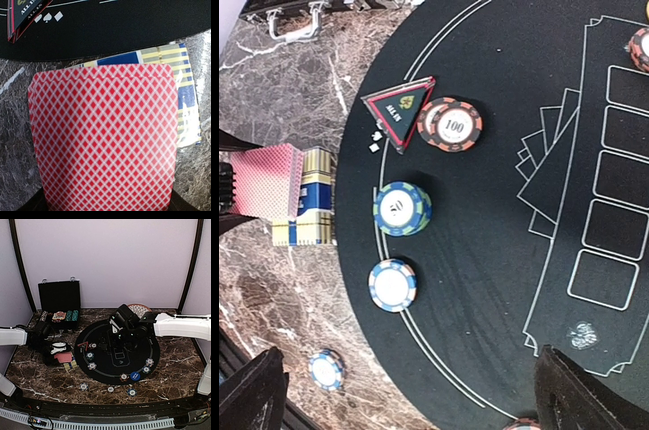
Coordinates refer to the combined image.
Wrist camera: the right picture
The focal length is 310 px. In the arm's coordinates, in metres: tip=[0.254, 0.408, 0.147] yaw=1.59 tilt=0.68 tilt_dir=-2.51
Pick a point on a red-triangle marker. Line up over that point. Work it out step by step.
Red-triangle marker: pixel (397, 107)
Spot straight below the gripper: (487, 303)
Offset right in the picture ≈ -0.070 m
Offset up in the picture ≈ 0.158 m
Picture right, in the arm's axes = (cos(yaw), sin(yaw)) = (cos(1.59), sin(1.59)) = (-0.019, 1.000)
Picture up, in the arm's axes = (-sin(yaw), cos(yaw)) = (-1.000, -0.019)
Move = offset right · picture right + offset up · picture up = -0.070 · (-0.019, 1.000) + 0.158 · (-1.000, -0.019) = (-0.157, -0.073) m
Goal = tip + move = (0.254, 0.408) + (-0.157, -0.073) = (0.097, 0.335) m
Length of the move = √((-0.157)² + (-0.073)²) = 0.173 m
Lined up before the move (within 0.02 m)? 0.173 ≥ 0.02, so no
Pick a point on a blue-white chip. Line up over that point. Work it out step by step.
Blue-white chip: pixel (393, 285)
Spot straight below the gripper: (487, 303)
Offset right in the picture ≈ -0.072 m
Offset up in the picture ≈ 0.012 m
Picture right, in the arm's axes = (cos(yaw), sin(yaw)) = (cos(1.59), sin(1.59)) = (-0.019, 1.000)
Picture up, in the arm's axes = (-sin(yaw), cos(yaw)) = (-1.000, -0.019)
Move = offset right · picture right + offset up · picture up = -0.072 · (-0.019, 1.000) + 0.012 · (-1.000, -0.019) = (-0.011, -0.072) m
Goal = tip + move = (0.254, 0.408) + (-0.011, -0.072) = (0.243, 0.336) m
Length of the move = √((-0.011)² + (-0.072)²) = 0.073 m
Lined up before the move (within 0.02 m)? 0.073 ≥ 0.02, so no
